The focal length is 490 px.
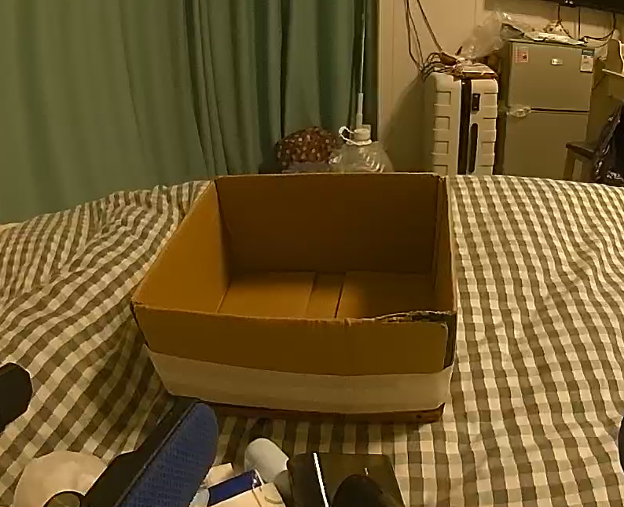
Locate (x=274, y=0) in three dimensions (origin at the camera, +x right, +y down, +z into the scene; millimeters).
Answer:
(-234, -1214, 2125)

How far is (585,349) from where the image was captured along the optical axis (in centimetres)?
35.4

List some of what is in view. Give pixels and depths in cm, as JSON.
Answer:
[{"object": "open cardboard box", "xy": [303, 342], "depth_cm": 29.2}, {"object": "black case", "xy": [346, 491], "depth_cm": 25.2}]

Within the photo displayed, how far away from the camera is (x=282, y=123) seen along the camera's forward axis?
2.431m

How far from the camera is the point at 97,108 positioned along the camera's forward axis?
1361 mm

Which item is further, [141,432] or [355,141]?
[355,141]

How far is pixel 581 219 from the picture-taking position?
52.9 centimetres

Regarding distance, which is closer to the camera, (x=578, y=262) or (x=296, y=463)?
(x=296, y=463)

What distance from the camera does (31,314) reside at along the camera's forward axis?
0.358 m

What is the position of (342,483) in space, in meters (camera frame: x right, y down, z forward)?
(0.013, 0.132, 0.257)

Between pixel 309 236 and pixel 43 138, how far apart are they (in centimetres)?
99.2

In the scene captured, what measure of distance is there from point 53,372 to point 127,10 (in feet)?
5.197

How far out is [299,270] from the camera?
19.33 inches

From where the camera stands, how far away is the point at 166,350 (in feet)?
1.058

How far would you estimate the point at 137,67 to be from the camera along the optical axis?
165.1 cm

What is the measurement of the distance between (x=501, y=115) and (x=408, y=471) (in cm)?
188.7

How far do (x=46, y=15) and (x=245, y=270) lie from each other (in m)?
1.040

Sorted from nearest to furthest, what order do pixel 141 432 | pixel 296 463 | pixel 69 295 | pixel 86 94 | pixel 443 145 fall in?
pixel 296 463, pixel 141 432, pixel 69 295, pixel 86 94, pixel 443 145
